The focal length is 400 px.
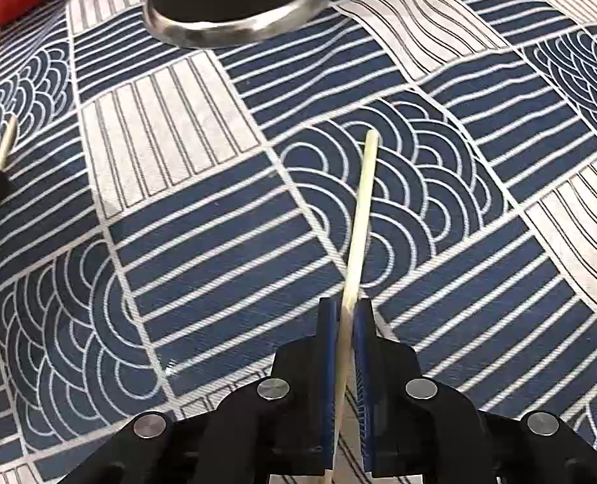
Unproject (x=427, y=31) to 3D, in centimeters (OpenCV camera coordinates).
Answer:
(6.7, -11.1, 18.1)

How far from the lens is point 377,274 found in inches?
5.36

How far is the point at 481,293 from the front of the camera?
0.428ft

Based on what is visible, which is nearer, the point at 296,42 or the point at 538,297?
the point at 538,297

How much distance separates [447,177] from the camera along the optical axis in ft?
0.487

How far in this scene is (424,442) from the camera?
0.226ft

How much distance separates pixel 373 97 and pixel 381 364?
0.119 meters

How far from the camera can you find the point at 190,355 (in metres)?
0.130

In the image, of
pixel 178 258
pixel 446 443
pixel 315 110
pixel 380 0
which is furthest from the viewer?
pixel 380 0

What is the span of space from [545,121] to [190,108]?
16.7 centimetres

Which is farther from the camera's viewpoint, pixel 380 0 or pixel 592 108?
pixel 380 0

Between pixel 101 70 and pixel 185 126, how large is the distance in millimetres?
77

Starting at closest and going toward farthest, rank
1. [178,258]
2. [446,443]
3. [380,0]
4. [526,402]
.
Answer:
[446,443]
[526,402]
[178,258]
[380,0]

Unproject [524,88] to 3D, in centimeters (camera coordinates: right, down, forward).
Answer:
(11.2, -7.6, 16.4)

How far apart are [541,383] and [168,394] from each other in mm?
130

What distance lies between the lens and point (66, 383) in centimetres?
12.7

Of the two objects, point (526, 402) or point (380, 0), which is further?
point (380, 0)

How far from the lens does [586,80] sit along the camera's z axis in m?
0.167

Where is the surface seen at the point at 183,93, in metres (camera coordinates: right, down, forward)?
(-0.056, -0.069, 0.174)

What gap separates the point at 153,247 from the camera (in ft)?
0.478

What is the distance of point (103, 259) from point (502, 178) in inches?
6.47

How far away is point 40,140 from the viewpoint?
172 mm

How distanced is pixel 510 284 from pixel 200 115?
0.479 ft
